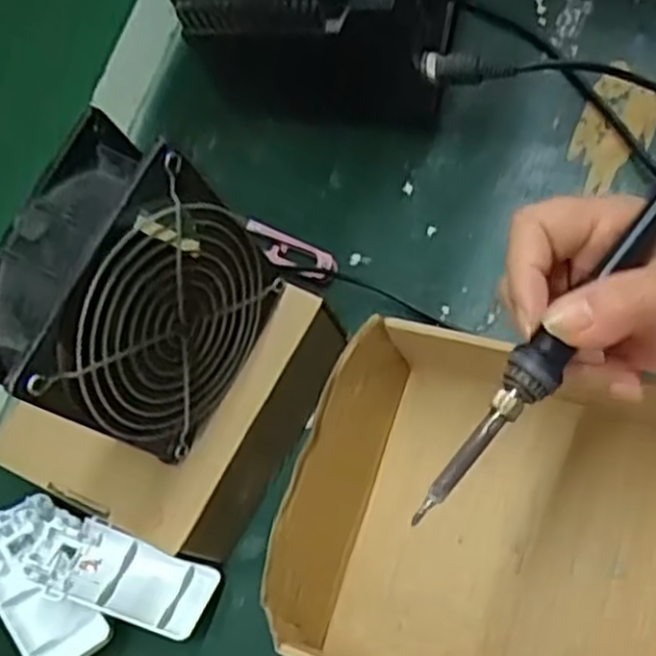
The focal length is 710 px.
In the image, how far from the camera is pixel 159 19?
578 mm

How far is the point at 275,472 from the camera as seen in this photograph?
44.2 centimetres

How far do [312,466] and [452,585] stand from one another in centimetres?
10.5

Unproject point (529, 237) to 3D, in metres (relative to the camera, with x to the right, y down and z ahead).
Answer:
(0.079, -0.034, 0.283)

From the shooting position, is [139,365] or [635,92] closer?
[139,365]

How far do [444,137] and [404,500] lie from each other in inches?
9.60

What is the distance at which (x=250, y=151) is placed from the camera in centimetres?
56.3

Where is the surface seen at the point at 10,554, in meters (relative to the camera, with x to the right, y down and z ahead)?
(-0.180, 0.139, 0.459)

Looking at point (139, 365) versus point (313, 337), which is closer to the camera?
point (139, 365)

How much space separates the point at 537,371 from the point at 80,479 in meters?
0.269

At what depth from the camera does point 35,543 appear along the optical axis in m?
0.453

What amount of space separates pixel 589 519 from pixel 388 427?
12.9cm

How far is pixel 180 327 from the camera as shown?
1.237 ft

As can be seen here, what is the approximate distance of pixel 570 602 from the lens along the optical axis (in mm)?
364

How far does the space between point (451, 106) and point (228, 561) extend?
0.323 m

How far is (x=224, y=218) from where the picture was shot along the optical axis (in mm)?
377

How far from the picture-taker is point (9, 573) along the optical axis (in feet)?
1.482

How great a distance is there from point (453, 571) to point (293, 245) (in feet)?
0.779

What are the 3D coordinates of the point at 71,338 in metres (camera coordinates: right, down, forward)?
(-0.098, 0.011, 0.333)

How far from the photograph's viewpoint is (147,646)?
423mm
